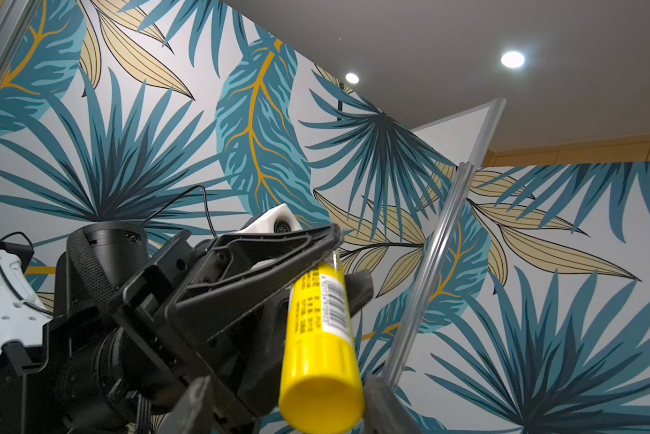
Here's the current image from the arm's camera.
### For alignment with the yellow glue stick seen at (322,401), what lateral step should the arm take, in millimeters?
10 millimeters to the right

